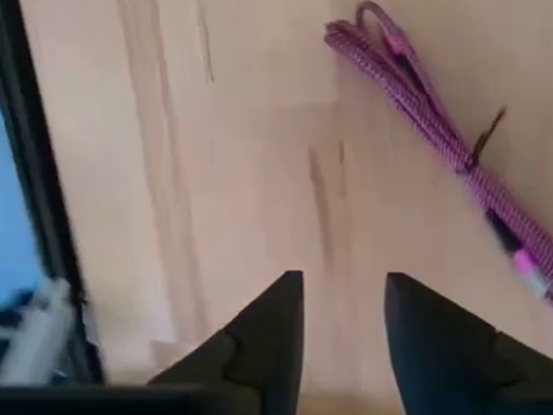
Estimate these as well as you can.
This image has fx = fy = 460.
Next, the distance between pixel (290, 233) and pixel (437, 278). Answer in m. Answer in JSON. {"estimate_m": 0.079}
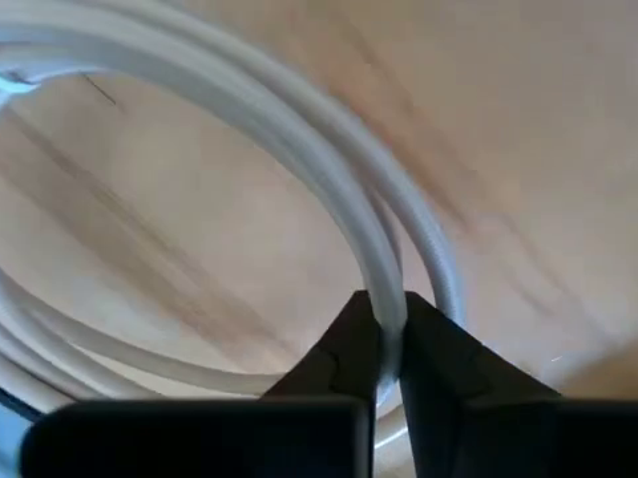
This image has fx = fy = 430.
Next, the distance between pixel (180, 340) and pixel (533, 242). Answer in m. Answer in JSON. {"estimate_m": 0.136}
